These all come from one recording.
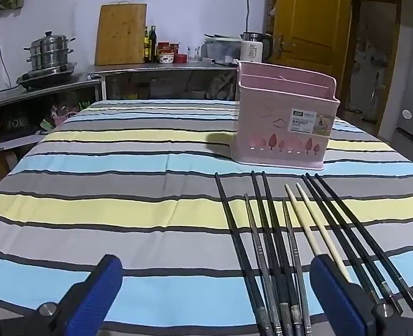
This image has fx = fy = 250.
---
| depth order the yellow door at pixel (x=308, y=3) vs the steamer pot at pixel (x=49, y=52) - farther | yellow door |
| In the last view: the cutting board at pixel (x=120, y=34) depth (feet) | 5 |
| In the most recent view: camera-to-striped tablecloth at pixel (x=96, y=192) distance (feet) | 1 |
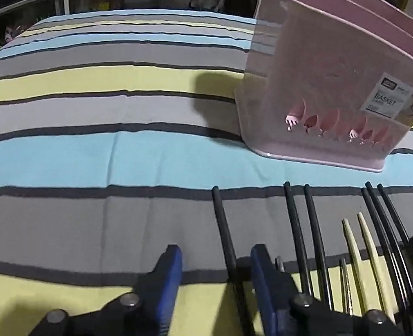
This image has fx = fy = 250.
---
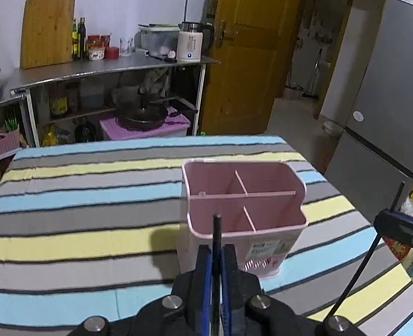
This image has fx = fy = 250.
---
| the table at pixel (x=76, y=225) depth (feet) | 1 |
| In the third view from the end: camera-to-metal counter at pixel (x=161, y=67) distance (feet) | 4 |
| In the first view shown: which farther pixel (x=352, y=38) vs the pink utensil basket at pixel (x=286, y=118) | pixel (x=352, y=38) |
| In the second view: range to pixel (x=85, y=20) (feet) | 1 |
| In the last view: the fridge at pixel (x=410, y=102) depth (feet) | 3 |
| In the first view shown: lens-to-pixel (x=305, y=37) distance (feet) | 5 |
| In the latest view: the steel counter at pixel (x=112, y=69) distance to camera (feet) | 4 |
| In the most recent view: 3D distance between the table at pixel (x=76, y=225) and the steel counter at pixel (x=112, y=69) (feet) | 3 |
